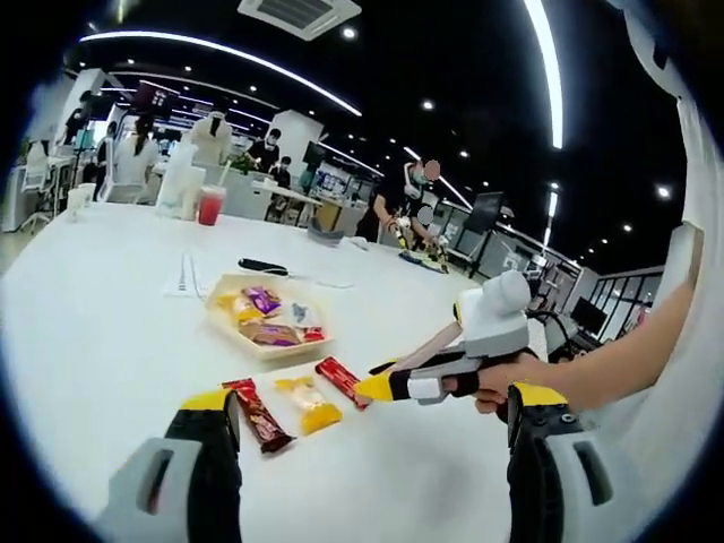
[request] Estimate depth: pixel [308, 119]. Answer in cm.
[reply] 469.1 centimetres
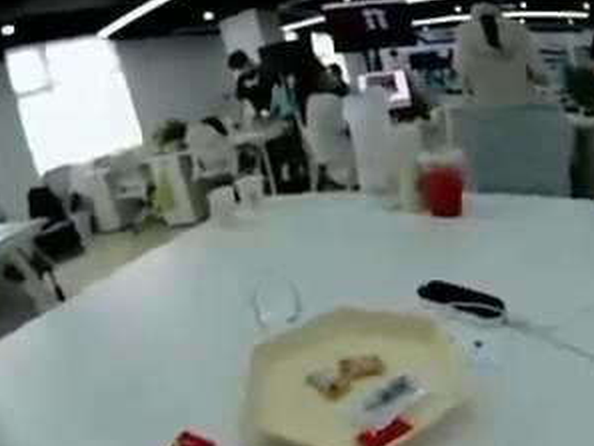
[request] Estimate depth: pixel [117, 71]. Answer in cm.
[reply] 544.2 centimetres
